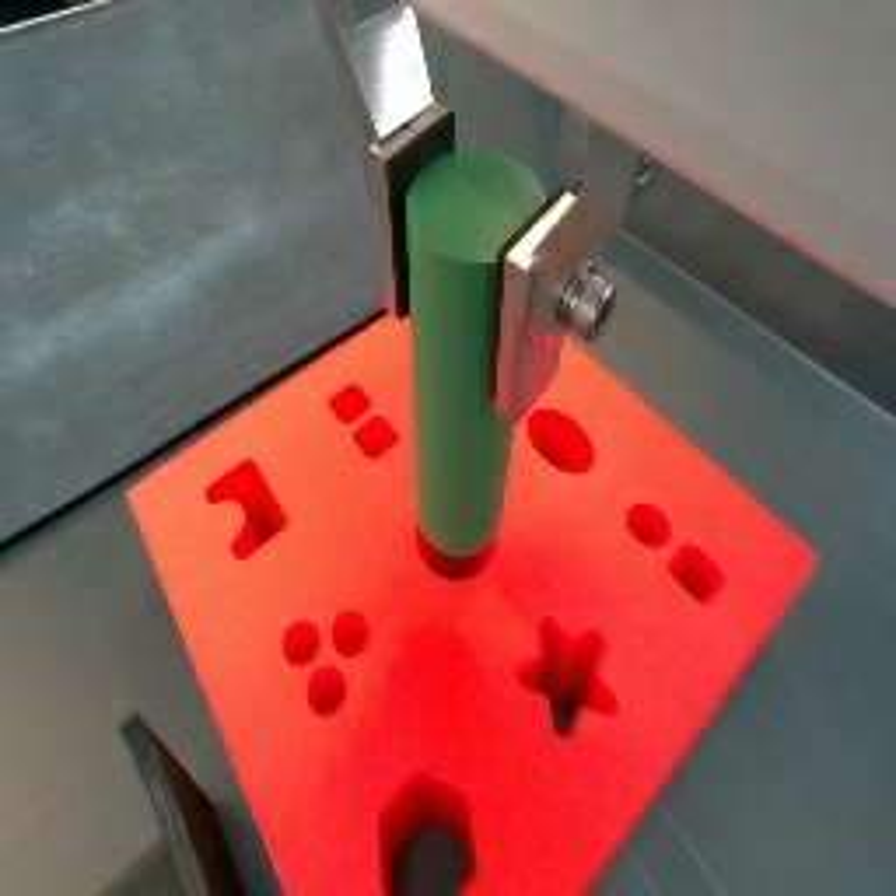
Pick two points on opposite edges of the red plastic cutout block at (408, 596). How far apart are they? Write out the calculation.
True size ≈ 23.0 cm
Edges: (217, 430), (644, 802)
Size in the image = √((644 - 217)² + (802 - 430)²) = 566 px
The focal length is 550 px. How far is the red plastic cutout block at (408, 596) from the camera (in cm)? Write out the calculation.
Distance = focal length · true size / size in the image = 550 · 23.0 / 566 = 22.3 cm
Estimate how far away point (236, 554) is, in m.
0.249
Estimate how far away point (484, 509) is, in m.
0.173
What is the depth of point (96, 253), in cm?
33.3
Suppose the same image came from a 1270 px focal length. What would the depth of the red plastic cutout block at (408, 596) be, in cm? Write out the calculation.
Distance = focal length · true size / size in the image = 1270 · 23.0 / 566 = 51.6 cm
